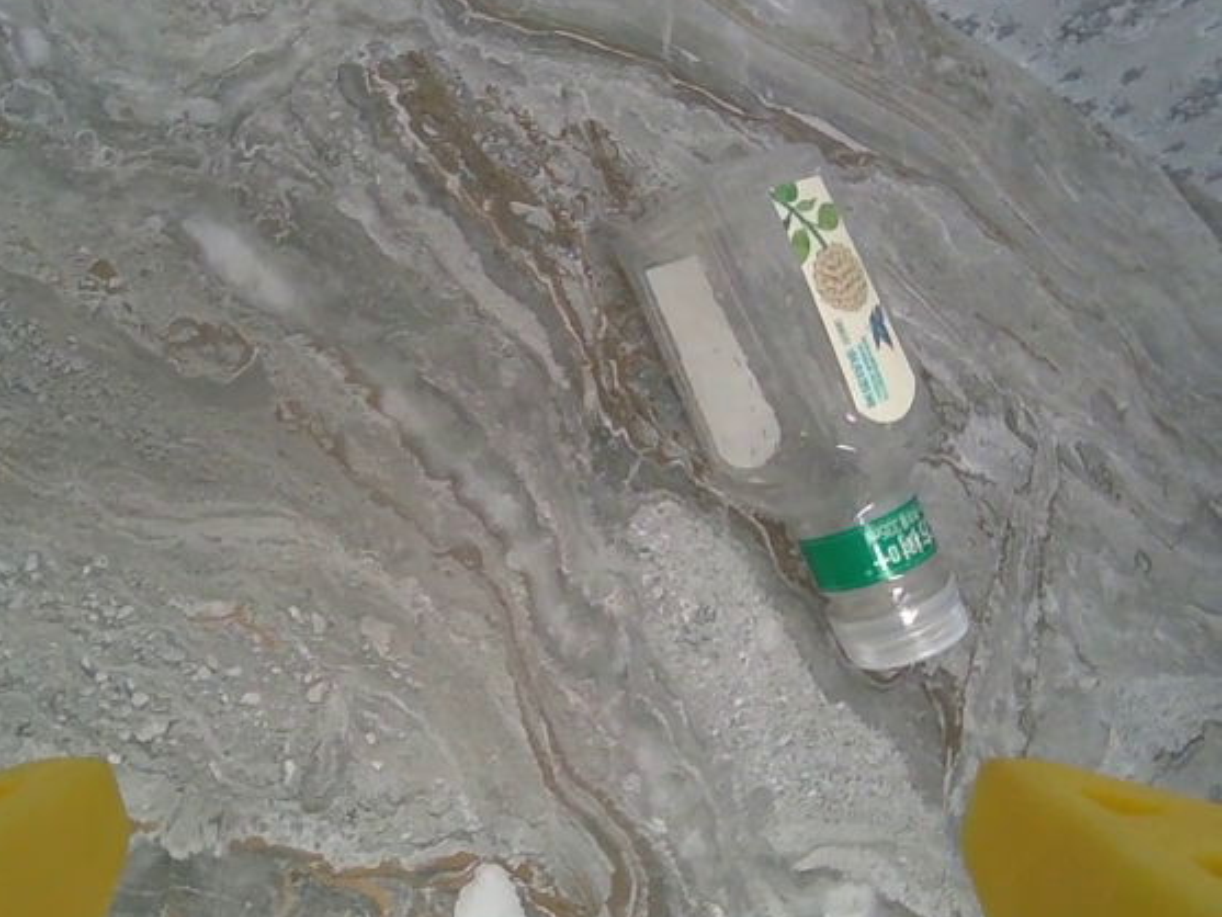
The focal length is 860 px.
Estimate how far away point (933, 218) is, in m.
0.393
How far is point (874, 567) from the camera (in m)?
0.261
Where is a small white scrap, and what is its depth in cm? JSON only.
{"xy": [488, 904], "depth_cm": 22.2}
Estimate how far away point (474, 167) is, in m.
0.270
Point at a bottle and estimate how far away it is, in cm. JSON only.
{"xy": [806, 395], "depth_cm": 24.7}
